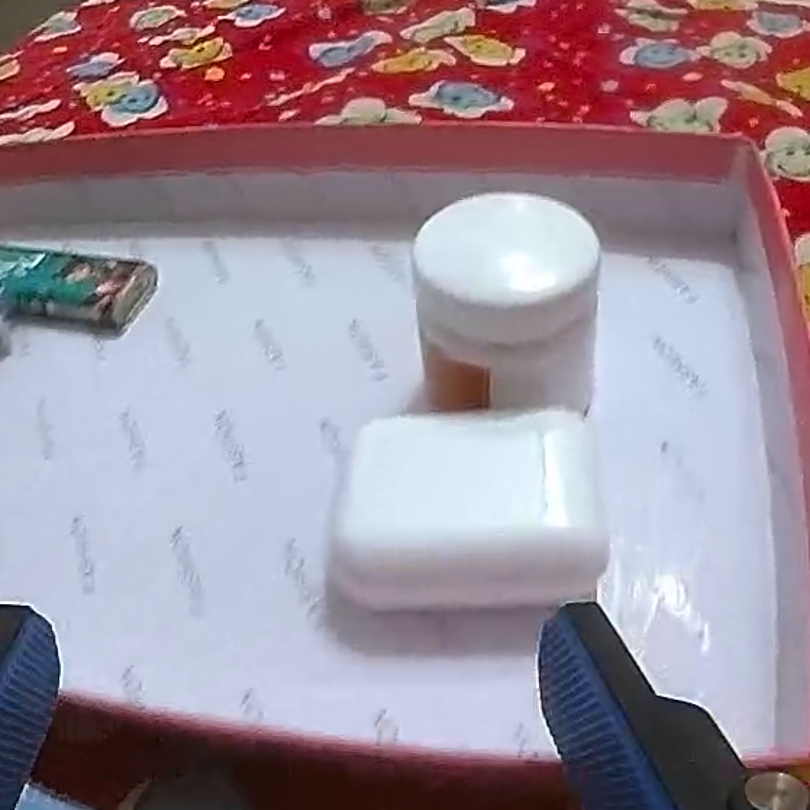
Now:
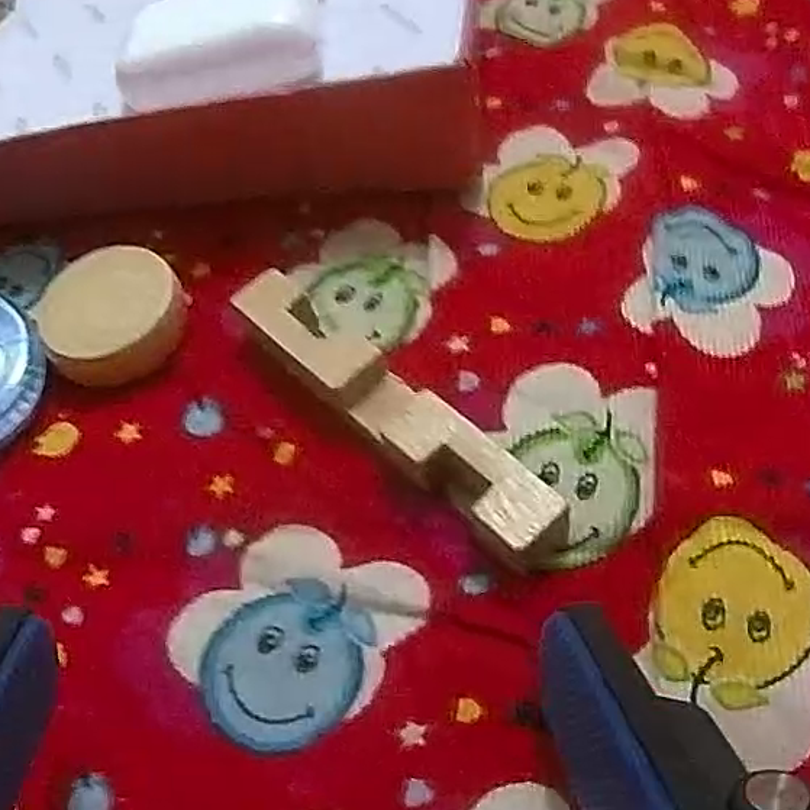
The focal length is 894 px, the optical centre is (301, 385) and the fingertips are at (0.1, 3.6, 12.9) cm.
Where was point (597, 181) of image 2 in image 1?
out of view
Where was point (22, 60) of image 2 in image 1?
[170, 403]
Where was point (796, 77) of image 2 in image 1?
out of view
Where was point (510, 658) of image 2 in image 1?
out of view
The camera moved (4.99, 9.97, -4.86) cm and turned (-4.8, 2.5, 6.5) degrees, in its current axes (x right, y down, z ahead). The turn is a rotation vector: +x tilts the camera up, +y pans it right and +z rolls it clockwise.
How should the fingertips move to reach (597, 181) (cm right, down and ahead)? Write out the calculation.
Match in image 1: out of view, so can't triangulate
Depth ~ 18.4 cm
Right of the camera ~ 6.5 cm
Down from the camera ~ -4.4 cm
From the fingertips = (right, down, depth) - fingertips = (6.5, -4.4, 18.4) - (0.1, 3.6, 12.9) = (6.4, -8.0, 5.5) cm
Between the fingers? no
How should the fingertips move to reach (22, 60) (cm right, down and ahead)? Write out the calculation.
Match in image 1: (170, 403)
Lens distortion: too large to triangulate
Depth ~ 27.6 cm
Right of the camera ~ -9.4 cm
Down from the camera ~ -10.9 cm
From the fingertips = (right, down, depth) - fingertips = (-9.4, -10.9, 27.6) - (0.1, 3.6, 12.9) = (-9.5, -14.5, 14.7) cm
Between the fingers? no
